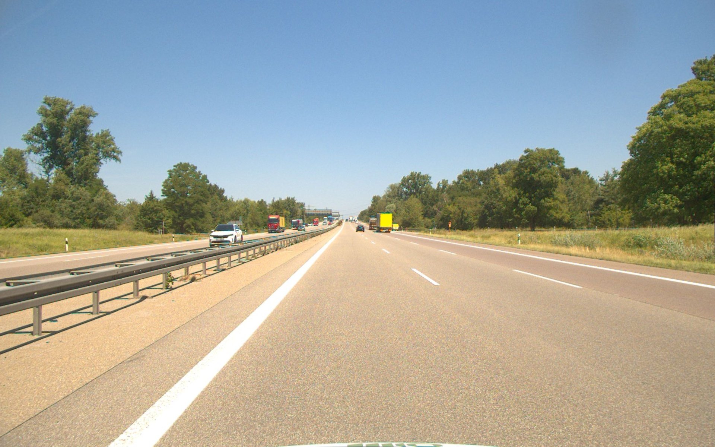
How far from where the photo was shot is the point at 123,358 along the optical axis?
22.4 feet

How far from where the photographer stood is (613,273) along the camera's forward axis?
20.1 m

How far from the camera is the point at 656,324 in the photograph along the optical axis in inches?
377

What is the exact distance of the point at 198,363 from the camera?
6.54 meters

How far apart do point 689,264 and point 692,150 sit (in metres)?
31.1

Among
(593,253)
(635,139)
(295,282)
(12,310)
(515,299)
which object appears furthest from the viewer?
(635,139)

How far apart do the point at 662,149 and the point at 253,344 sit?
5329 cm

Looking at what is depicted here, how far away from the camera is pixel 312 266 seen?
21.9 meters

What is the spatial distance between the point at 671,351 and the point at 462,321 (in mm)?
3057

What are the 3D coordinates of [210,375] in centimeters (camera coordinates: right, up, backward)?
(-162, -157, -636)

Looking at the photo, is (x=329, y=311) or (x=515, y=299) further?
(x=515, y=299)

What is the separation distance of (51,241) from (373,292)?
55.1 m

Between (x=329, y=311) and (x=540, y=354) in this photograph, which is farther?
(x=329, y=311)

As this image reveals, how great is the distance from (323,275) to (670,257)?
15935mm

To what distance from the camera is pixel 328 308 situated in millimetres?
10979

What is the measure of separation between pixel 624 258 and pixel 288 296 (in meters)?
20.6

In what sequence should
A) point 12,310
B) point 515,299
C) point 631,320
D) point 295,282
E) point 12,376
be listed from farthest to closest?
1. point 295,282
2. point 515,299
3. point 631,320
4. point 12,310
5. point 12,376

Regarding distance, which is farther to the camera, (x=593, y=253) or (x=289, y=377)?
(x=593, y=253)

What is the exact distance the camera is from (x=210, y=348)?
7387 mm

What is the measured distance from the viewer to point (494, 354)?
718cm

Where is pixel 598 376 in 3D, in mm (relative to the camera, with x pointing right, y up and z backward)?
(2396, -1526, -6134)

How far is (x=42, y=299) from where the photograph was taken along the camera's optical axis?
7740mm

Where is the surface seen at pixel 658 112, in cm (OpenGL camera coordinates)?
(2626, 913, -5359)
